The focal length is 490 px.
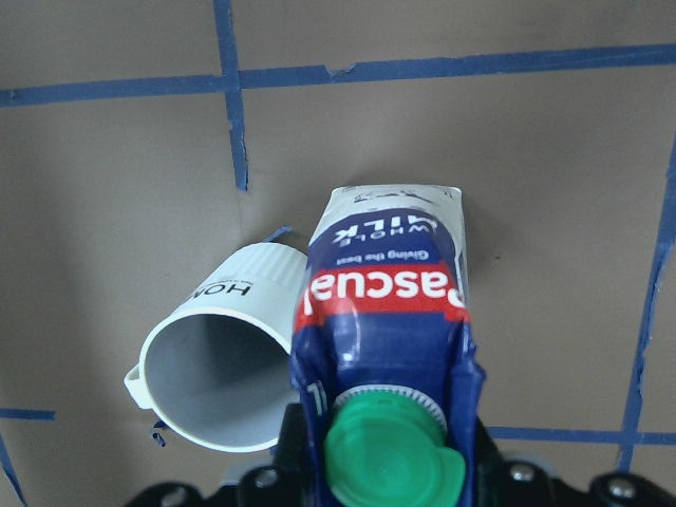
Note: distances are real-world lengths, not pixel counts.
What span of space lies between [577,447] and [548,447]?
19mm

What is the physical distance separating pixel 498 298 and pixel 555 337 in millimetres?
45

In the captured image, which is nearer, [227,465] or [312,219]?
[312,219]

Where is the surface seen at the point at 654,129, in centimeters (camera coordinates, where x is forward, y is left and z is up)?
(25.8, -16.6, 6.6)

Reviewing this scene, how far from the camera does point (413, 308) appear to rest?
12.6 centimetres

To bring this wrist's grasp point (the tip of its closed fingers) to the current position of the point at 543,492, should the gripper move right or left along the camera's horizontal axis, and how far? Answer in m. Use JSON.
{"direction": "right", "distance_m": 0.032}

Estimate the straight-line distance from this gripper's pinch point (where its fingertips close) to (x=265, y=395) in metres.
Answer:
0.134

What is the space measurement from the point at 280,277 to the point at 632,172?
0.656ft

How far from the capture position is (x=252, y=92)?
27.9 cm

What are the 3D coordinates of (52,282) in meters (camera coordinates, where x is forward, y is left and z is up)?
(0.344, 0.202, -0.020)

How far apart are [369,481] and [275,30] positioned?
0.767ft

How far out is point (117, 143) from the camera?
0.301 m

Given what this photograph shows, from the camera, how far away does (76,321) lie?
353mm

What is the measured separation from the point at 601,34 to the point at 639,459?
0.900 feet

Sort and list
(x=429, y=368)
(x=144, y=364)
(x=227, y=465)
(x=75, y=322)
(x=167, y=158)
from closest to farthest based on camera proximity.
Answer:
(x=429, y=368) → (x=144, y=364) → (x=167, y=158) → (x=75, y=322) → (x=227, y=465)

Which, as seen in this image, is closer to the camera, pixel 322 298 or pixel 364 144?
pixel 322 298

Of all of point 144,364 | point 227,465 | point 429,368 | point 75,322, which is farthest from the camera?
point 227,465

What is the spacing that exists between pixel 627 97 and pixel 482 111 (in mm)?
74

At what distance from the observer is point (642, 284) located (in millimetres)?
289

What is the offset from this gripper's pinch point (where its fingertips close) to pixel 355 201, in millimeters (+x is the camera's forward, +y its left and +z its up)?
(46, 5, 80)

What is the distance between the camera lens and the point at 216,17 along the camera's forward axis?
268 mm

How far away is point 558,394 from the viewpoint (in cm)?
32.2

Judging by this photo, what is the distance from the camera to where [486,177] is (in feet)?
0.914

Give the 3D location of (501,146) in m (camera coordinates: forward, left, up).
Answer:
(0.272, -0.089, 0.059)

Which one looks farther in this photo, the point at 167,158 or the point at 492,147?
the point at 167,158

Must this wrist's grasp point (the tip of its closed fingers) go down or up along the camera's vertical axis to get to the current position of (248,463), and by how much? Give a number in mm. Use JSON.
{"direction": "down", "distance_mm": 103}

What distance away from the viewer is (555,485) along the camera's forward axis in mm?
113
